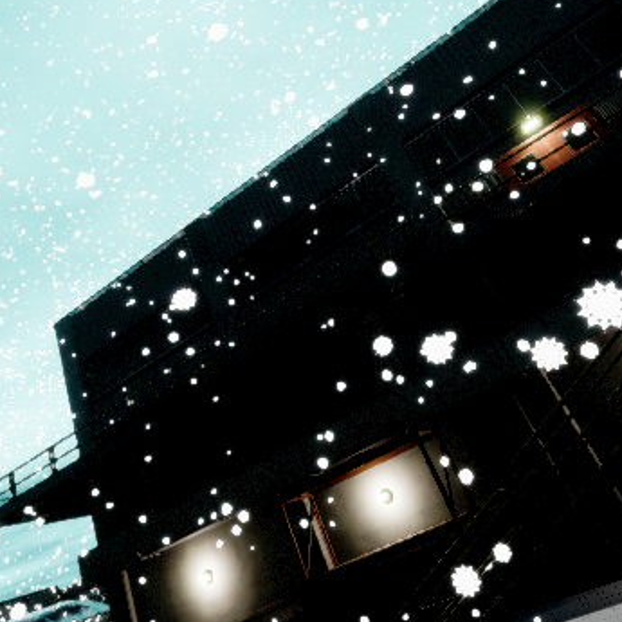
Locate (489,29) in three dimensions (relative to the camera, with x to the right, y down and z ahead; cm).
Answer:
(566, -910, 1784)

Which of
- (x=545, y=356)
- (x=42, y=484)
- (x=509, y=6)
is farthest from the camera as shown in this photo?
(x=42, y=484)

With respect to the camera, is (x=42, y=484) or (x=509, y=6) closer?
(x=509, y=6)

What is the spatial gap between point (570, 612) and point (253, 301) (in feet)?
40.9

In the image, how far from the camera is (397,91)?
19.1 m

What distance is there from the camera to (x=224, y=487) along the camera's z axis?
18.7 m

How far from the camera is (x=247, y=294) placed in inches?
829

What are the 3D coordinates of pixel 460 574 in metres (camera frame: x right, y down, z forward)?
(1.00, 1.76, 4.33)

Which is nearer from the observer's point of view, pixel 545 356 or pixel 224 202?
pixel 545 356

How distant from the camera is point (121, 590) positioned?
21.5m

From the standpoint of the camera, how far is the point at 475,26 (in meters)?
18.1

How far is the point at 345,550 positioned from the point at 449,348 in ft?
55.4

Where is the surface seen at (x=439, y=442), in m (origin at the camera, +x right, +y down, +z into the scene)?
(3.49, 3.52, 17.17)

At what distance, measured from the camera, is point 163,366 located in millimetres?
22320

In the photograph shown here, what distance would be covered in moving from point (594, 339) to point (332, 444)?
744 cm

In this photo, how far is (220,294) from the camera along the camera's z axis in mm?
21215

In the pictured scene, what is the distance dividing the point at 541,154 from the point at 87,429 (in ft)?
63.7

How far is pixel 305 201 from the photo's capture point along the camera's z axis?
20272mm

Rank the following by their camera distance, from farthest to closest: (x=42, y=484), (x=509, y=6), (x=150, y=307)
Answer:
(x=150, y=307), (x=42, y=484), (x=509, y=6)

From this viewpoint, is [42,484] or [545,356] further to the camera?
[42,484]

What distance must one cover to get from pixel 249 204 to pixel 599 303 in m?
20.3

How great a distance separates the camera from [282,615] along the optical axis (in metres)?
17.4

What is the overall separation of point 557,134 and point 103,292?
1842 cm
